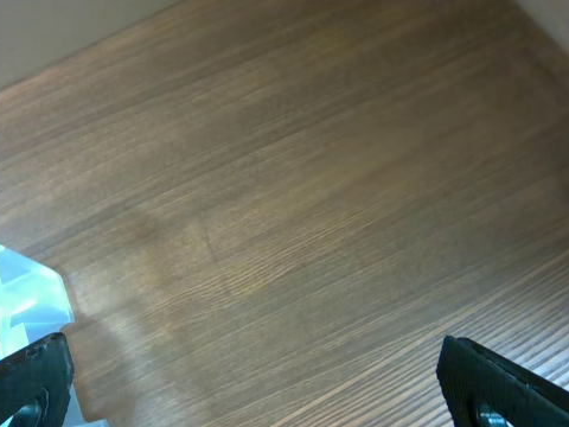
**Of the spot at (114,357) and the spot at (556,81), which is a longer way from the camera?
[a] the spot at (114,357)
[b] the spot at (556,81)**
b

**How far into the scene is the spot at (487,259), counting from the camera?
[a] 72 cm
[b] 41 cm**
b

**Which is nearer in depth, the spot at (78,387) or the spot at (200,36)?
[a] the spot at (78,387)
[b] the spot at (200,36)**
a

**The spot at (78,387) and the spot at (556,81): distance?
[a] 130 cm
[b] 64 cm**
b

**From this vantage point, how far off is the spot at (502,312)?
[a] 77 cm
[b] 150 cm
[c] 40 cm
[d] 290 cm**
c

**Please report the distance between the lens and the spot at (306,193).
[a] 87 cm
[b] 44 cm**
b

